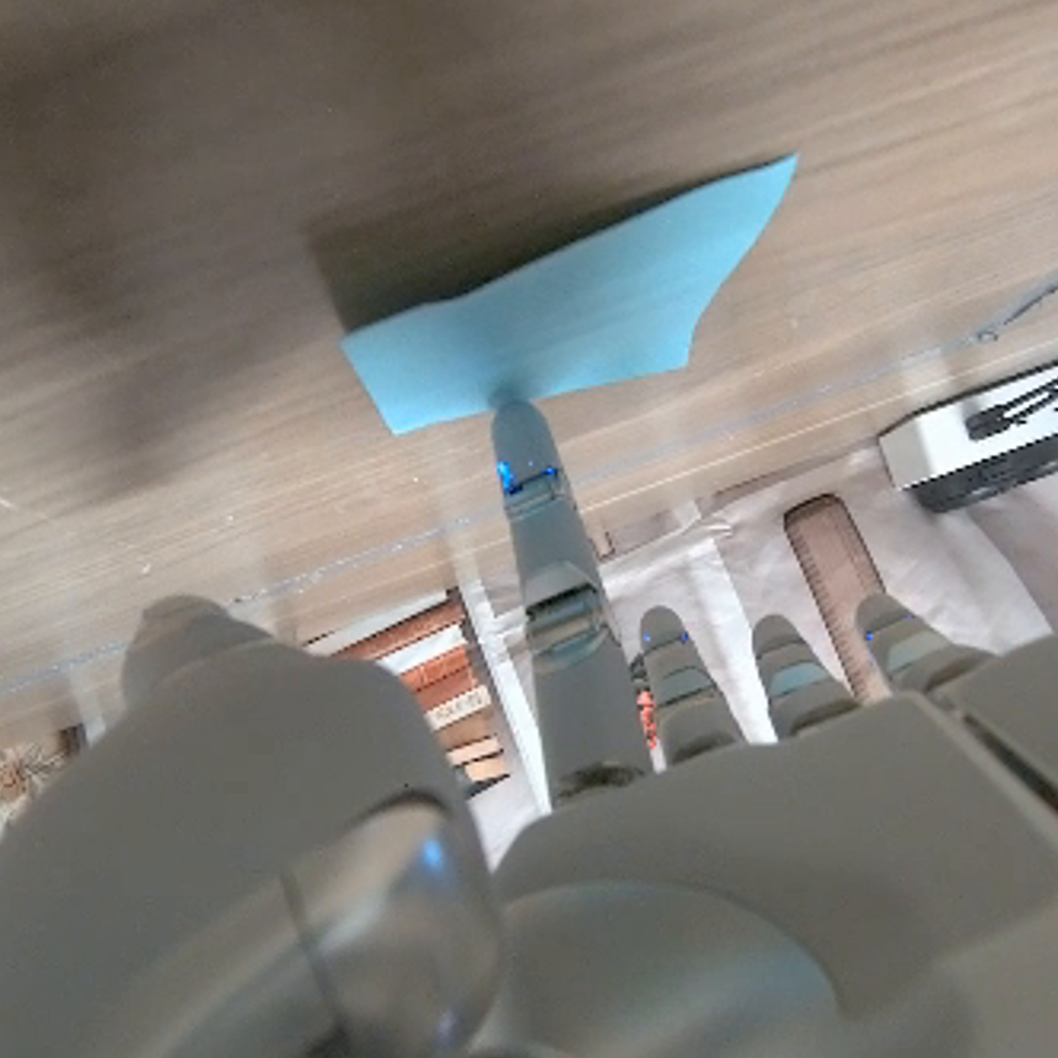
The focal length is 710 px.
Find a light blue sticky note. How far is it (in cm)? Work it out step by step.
Location: (578, 323)
Endpoints: (377, 407), (744, 254)
Apparent size = √((744 - 377)² + (407 - 254)²) = 398 px
Physical size ≈ 8.0 cm
Depth = focal length · physical size / apparent size = 710 · 8.0 / 398 = 14.3 cm
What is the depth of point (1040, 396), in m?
0.49
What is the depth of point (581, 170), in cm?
9.7
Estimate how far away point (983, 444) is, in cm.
51.9
